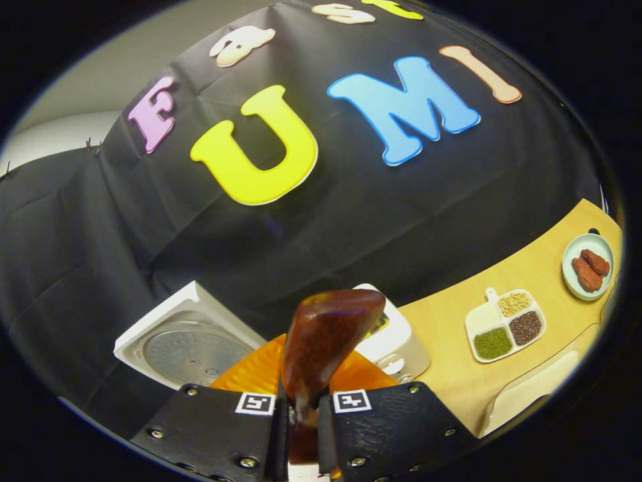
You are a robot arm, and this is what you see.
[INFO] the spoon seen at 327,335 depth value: 0.060 m
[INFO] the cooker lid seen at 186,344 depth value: 0.211 m
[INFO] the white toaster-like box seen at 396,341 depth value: 0.261 m
